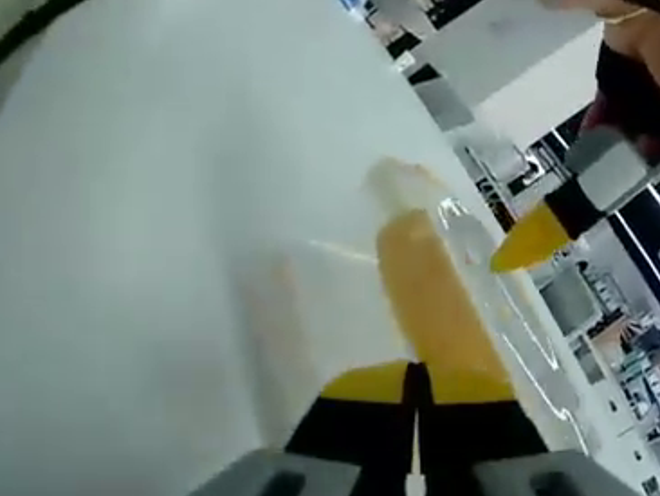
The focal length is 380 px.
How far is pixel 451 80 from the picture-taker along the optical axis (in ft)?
9.644

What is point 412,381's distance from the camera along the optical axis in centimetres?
9.8

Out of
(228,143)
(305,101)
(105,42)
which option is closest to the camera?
(105,42)

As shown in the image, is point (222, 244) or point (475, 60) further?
point (475, 60)

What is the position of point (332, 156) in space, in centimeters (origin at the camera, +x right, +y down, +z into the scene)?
(0.1, -8.6, 35.1)

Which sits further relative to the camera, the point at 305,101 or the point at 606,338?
the point at 606,338

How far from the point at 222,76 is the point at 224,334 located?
0.651 ft

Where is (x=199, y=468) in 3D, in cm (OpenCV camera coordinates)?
(-4.7, 7.3, 10.6)

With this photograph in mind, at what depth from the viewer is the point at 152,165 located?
0.539 ft

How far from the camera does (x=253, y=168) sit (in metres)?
0.234

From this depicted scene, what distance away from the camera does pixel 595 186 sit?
0.139 m

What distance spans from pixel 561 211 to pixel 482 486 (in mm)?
149

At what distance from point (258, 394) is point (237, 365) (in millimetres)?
14

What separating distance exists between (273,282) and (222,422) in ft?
0.273

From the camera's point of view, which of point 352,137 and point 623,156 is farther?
point 352,137

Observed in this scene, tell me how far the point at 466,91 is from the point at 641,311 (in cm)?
389.6

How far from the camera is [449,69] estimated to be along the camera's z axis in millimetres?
2981

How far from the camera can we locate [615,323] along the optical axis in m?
1.877

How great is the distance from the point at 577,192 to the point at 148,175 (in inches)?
7.89

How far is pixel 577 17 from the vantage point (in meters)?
2.253

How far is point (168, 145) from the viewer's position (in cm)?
18.0

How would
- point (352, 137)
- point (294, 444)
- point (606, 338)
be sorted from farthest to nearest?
point (606, 338) > point (352, 137) > point (294, 444)

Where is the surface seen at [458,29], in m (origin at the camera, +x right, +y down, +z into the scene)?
(1.158, -2.075, 3.025)
